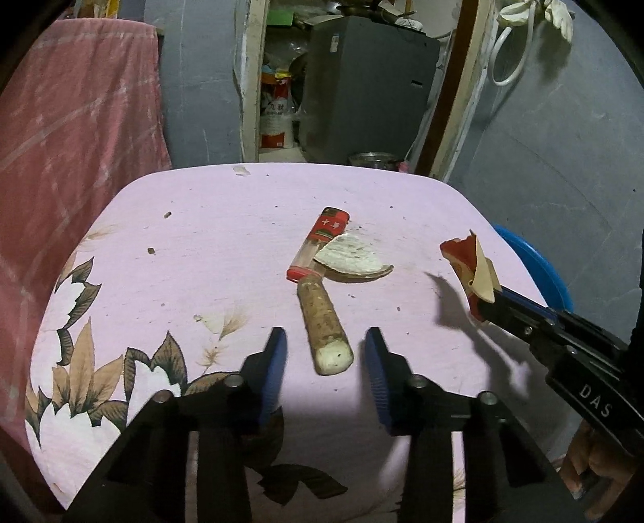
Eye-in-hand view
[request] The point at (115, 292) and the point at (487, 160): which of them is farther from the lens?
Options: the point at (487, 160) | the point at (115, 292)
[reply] the point at (487, 160)
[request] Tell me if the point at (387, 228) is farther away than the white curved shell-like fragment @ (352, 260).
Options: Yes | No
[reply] Yes
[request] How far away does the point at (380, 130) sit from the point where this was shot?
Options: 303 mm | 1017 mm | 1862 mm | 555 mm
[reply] 1017 mm
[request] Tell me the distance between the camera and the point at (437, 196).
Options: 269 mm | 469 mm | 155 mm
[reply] 269 mm
